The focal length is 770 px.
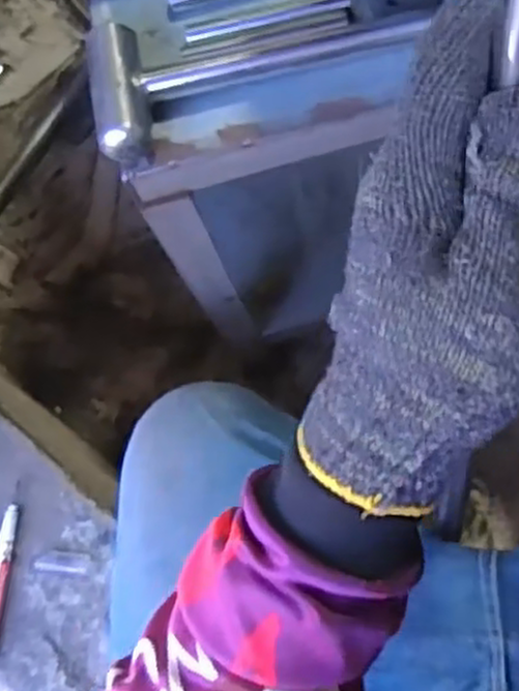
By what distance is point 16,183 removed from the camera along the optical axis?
1159mm

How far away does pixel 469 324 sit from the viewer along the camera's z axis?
8.54 inches

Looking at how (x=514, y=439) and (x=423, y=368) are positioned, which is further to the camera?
(x=514, y=439)

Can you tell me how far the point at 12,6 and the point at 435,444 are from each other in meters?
1.260

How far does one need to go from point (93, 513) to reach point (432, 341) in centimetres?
47.7

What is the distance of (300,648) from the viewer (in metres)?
0.266

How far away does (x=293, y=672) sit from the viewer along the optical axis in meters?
0.268

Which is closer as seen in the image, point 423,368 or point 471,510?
point 423,368

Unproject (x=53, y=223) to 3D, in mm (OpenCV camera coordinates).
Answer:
(-291, -179, 1138)

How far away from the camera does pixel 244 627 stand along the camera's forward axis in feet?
0.875

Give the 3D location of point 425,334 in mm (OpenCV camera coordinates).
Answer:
(48, -4, 222)

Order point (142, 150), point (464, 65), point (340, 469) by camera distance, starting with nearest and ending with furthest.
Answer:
point (464, 65), point (340, 469), point (142, 150)

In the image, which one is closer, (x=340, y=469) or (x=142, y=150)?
(x=340, y=469)

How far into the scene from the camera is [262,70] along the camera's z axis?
0.543 metres

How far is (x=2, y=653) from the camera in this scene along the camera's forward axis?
621 millimetres

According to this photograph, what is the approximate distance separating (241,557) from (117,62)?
0.385m

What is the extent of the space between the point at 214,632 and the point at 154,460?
307mm

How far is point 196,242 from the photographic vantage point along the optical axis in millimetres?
645

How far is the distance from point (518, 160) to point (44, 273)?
3.266 ft

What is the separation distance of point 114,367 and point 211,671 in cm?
81.2

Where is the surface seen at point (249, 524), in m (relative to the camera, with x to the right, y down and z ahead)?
(-0.002, 0.059, 0.270)

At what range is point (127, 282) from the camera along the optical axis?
1079 mm

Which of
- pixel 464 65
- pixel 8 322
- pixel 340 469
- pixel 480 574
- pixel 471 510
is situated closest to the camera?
pixel 464 65
